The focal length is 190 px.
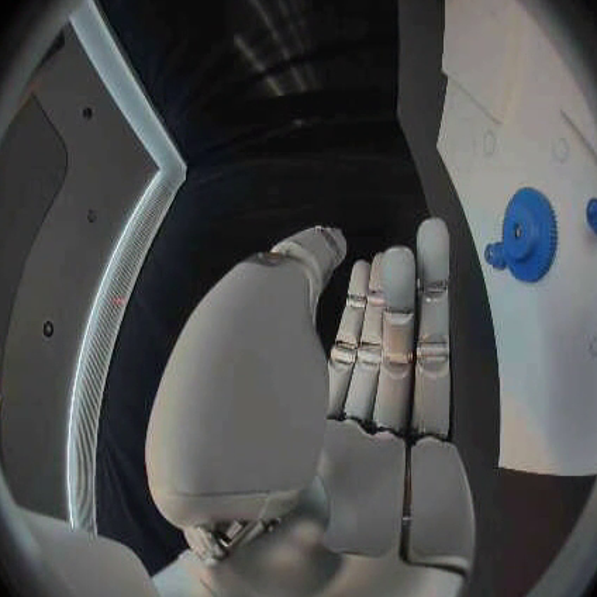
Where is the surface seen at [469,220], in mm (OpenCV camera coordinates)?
(226, -86, 182)

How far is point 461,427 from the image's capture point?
0.186 meters

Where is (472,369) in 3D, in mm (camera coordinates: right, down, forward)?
(233, 74, 182)

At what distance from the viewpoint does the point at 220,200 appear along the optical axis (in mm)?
925

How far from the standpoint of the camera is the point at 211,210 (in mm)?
920

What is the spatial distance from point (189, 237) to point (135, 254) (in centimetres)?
47.8

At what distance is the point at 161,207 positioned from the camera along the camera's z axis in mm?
1102

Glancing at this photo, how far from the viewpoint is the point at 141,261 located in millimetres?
1002

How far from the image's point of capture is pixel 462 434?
0.590 ft

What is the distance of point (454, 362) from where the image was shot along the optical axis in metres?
0.231

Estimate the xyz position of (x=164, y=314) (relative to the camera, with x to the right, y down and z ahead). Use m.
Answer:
(-0.656, 0.057, 0.792)

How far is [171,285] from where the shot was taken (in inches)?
32.95

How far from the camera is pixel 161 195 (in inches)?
43.35
